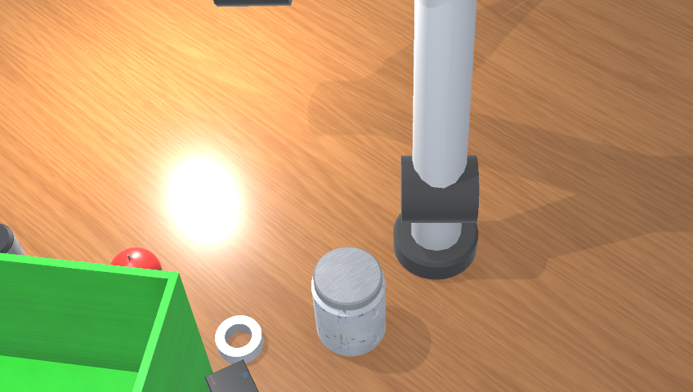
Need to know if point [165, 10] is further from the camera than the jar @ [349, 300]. Yes.
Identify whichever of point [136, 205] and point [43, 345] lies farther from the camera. Point [136, 205].
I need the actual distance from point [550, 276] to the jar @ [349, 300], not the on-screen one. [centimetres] Around 28.7 cm.
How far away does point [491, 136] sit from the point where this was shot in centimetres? Around 125.8 cm.
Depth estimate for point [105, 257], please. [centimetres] Around 116.0 cm.
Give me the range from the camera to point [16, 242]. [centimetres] Around 103.2 cm.
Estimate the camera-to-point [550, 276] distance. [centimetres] Around 111.6 cm.
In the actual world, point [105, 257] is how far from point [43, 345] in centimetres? Around 15.9 cm.
